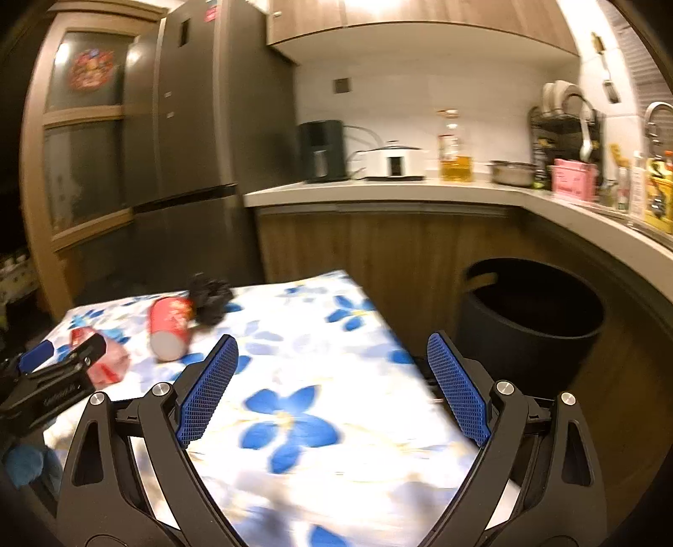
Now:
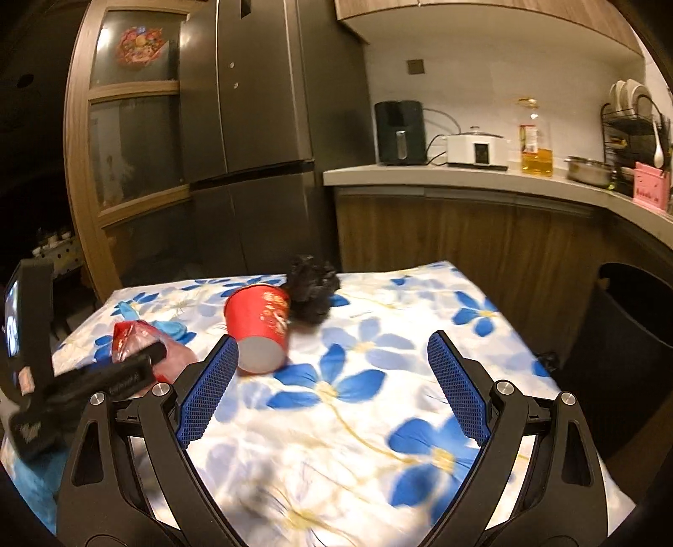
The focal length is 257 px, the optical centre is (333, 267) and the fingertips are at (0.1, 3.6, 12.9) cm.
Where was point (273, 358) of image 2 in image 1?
[176, 349]
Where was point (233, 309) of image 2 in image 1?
[152, 316]
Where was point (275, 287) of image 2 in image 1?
[181, 297]
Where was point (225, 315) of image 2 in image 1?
[148, 322]
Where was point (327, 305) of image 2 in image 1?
[223, 311]
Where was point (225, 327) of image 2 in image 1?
[148, 330]
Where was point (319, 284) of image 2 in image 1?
[213, 294]
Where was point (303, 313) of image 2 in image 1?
[202, 316]
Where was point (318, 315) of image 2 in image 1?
[214, 318]
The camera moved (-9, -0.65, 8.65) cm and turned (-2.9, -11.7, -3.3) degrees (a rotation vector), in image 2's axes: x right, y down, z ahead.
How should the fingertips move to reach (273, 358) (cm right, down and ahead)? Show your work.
In image 1: (176, 349)
Lens distortion: too large to triangulate
Depth by eye ≈ 22.6 cm
Right of the camera ≈ -5.6 cm
Down from the camera ≈ 8.5 cm
Offset = (right, down, depth) - fingertips = (-5.6, 8.5, 22.6) - (0.1, 3.6, 12.9) = (-5.7, 4.9, 9.7) cm
Is that point where the fingertips would close? no
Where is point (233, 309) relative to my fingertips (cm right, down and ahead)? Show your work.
In image 1: (152, 316)
Lens distortion: too large to triangulate
Depth by eye ≈ 25.3 cm
Right of the camera ≈ -10.5 cm
Down from the camera ≈ 4.3 cm
Offset = (right, down, depth) - fingertips = (-10.5, 4.3, 25.3) - (0.1, 3.6, 12.9) = (-10.6, 0.7, 12.4) cm
Is that point where the fingertips would close? no
